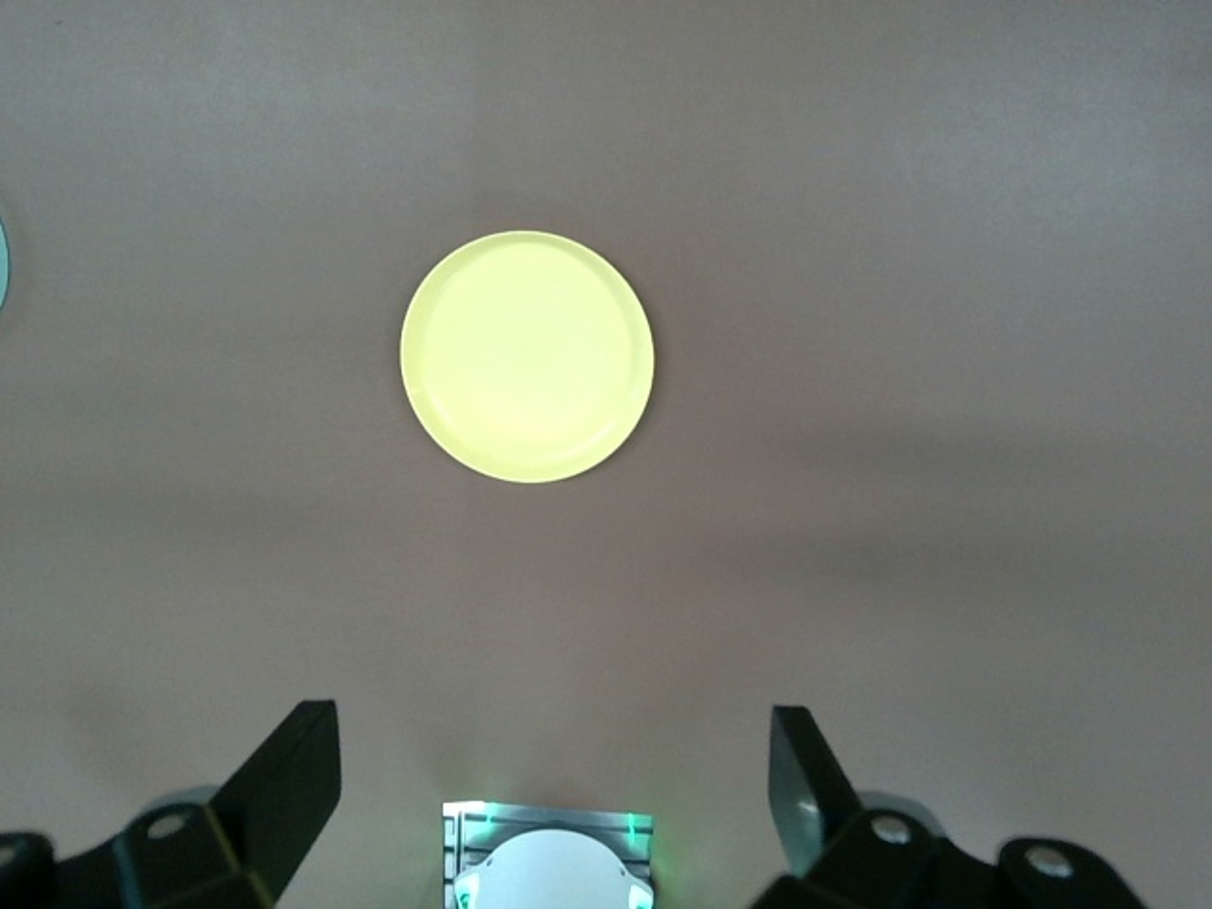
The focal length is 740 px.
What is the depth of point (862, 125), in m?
0.501
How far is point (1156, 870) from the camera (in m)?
0.680
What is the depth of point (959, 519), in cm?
58.4
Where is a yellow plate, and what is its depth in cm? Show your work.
Location: (527, 339)
Edges: (437, 267), (616, 446)
Apparent span = sqrt((616 - 437)^2 + (446 - 267)^2) = 253 px
True span: about 18.5 cm
Distance = focal length * true span / apparent span = 740 * 18.5 / 253 = 54.1 cm
